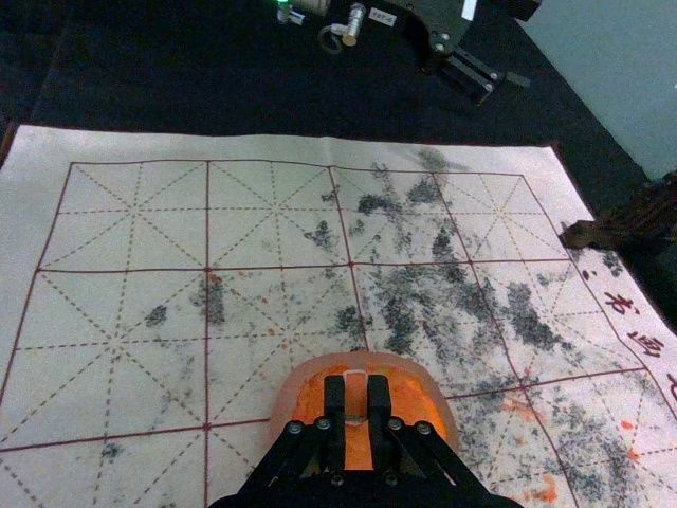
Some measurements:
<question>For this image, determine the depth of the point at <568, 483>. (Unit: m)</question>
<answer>0.237 m</answer>
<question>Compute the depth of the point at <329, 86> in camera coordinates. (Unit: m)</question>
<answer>0.426 m</answer>
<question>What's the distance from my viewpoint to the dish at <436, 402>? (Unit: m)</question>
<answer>0.235 m</answer>
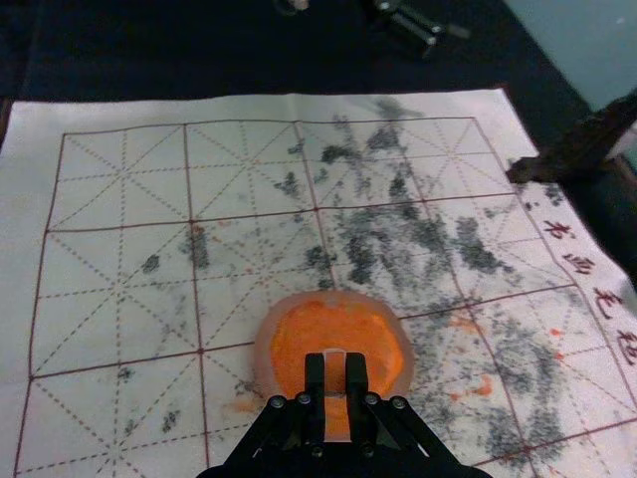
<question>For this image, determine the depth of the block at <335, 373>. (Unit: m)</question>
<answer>0.152 m</answer>
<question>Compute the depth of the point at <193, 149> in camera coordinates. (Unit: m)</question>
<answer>0.334 m</answer>
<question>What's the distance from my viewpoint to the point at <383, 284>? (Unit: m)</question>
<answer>0.299 m</answer>
